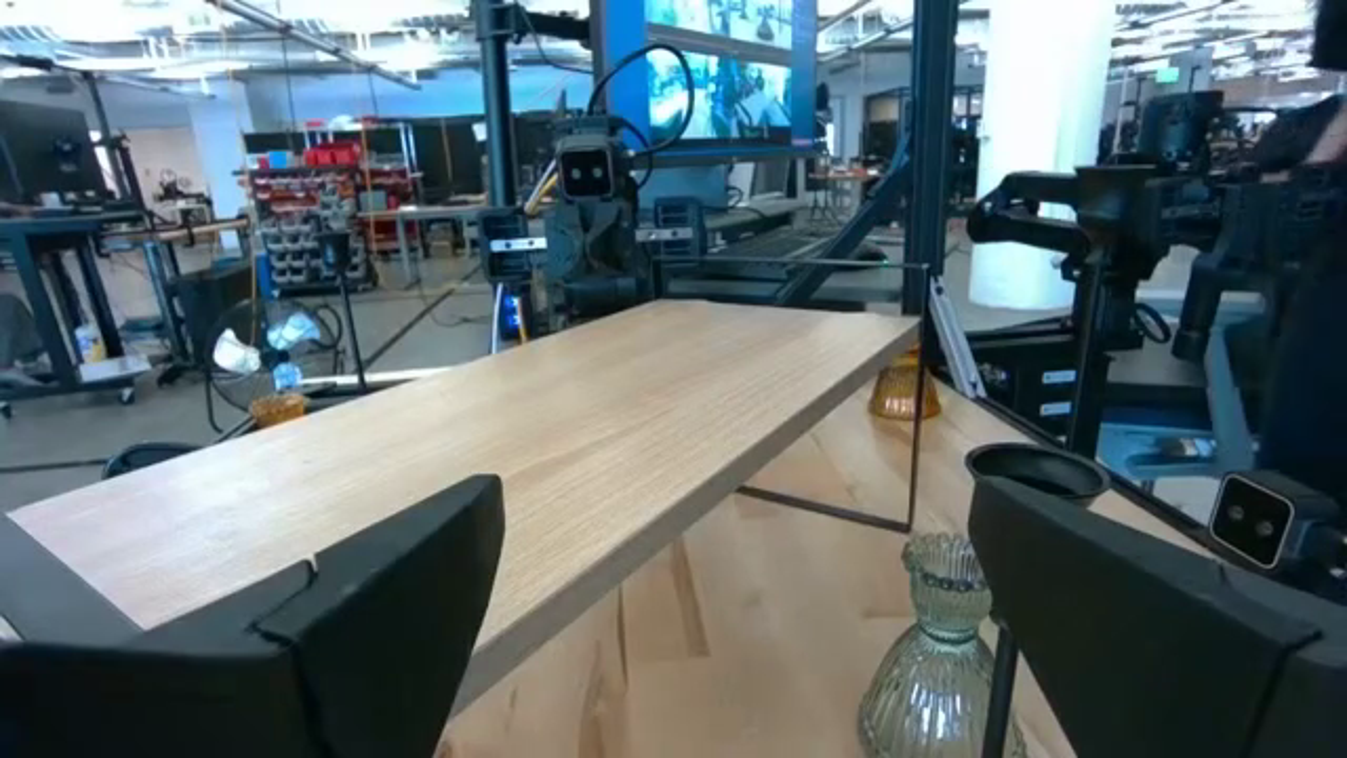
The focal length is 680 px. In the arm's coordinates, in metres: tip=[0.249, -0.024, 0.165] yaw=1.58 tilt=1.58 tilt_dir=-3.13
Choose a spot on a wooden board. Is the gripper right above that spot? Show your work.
Wooden board: at (624, 417)
Spot straight below the gripper: (747, 728)
Error right in the picture: about -0.036 m
Error up in the picture: about 0.159 m
Picture right, in the arm's axes = (cos(yaw), sin(yaw)) = (cos(1.58), sin(1.58)) = (-0.009, 1.000)
Picture up, in the arm's axes = (-sin(yaw), cos(yaw)) = (-1.000, -0.009)
Move = error right * picture right + error up * picture up = -0.036 * (-0.009, 1.000) + 0.159 * (-1.000, -0.009) = (-0.159, -0.037) m
New position = tip + move = (0.249, -0.024) + (-0.159, -0.037) = (0.090, -0.061) m
Length of the move = sqrt((-0.159)^2 + (-0.037)^2) = 0.163 m
Lined up (within 0.02 m)? 0.163 >= 0.02, so no
